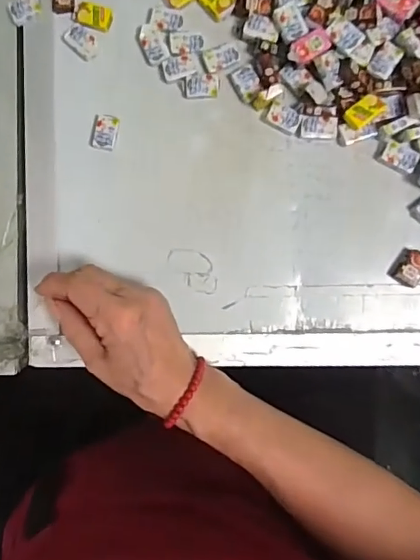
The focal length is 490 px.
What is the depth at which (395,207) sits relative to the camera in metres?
0.389

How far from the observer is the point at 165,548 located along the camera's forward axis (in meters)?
0.293

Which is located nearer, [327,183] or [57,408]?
[327,183]

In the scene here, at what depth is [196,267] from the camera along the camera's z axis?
381 millimetres

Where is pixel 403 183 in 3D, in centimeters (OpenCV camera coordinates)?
(14.1, -7.6, 38.8)

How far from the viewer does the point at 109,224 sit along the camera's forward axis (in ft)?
1.235

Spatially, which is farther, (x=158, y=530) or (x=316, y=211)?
(x=316, y=211)

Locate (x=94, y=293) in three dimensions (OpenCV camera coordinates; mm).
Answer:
(-79, 7, 317)

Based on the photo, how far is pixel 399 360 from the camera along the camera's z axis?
39.0 cm

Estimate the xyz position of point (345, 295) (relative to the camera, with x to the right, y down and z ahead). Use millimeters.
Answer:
(98, 9, 389)

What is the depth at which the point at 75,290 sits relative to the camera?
31.9 centimetres

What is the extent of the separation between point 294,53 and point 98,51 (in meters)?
0.148

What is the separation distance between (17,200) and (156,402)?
0.625 feet

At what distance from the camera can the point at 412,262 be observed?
386 millimetres

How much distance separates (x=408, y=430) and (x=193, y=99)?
972 millimetres

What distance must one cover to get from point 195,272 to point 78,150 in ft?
0.433

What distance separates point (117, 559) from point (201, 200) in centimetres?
24.4

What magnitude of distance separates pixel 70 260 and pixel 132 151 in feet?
0.324

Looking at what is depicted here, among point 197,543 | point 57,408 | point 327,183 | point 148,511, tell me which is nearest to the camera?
point 197,543

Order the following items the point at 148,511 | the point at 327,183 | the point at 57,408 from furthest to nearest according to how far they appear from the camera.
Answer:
the point at 57,408 → the point at 327,183 → the point at 148,511

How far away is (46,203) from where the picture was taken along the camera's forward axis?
37.0 cm

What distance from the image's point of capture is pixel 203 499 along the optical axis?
377mm
